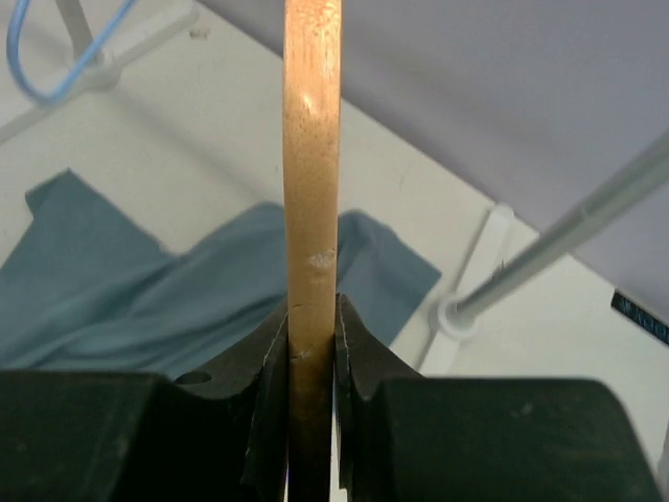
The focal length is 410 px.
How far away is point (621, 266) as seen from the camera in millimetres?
563

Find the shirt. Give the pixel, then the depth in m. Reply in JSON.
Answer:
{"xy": [127, 303], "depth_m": 0.429}

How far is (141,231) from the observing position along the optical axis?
470mm

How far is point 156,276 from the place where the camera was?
45.2 centimetres

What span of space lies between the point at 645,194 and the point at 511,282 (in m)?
0.142

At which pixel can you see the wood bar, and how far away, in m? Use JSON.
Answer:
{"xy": [312, 157], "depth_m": 0.081}

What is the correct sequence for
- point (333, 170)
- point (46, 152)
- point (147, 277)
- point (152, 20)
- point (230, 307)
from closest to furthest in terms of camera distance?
point (333, 170)
point (230, 307)
point (147, 277)
point (46, 152)
point (152, 20)

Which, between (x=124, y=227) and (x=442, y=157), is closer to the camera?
(x=124, y=227)

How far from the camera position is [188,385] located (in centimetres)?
6.9

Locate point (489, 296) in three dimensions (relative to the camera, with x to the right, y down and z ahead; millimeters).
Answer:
(151, 38, 399)

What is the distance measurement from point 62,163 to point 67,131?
4.9cm

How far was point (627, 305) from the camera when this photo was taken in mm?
573

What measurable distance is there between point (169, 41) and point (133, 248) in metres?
0.336

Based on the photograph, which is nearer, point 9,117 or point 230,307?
point 230,307

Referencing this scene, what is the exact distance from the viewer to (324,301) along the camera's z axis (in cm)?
9.3

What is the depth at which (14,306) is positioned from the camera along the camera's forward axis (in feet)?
1.345

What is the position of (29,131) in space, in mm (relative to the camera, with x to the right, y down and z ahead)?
(-371, -153, 492)

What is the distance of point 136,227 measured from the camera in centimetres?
47.0

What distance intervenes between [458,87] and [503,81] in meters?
0.057
